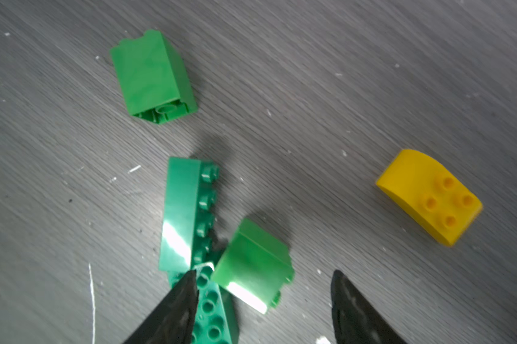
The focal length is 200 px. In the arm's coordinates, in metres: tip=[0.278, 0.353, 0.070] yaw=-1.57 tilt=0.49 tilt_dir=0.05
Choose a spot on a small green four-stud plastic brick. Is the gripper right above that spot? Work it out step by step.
Small green four-stud plastic brick: pixel (151, 72)
Going straight down, the gripper lands at: (270, 261)
Gap right in the picture ≈ -0.068 m
Gap up in the picture ≈ 0.100 m
Picture right, in the arm's axes = (cos(yaw), sin(yaw)) = (cos(-1.57), sin(-1.57)) = (0.001, -1.000)
Picture up, in the arm's axes = (-sin(yaw), cos(yaw)) = (1.000, 0.001)
Move = gap right × picture right + gap up × picture up = -0.068 × (0.001, -1.000) + 0.100 × (1.000, 0.001) = (0.100, 0.068) m
Goal = tip + move = (0.278, 0.353) + (0.100, 0.068) = (0.378, 0.421) m
Distance to move = √(0.100² + 0.068²) = 0.121 m
Lined up (within 0.02 m)? 0.121 ≥ 0.02, so no
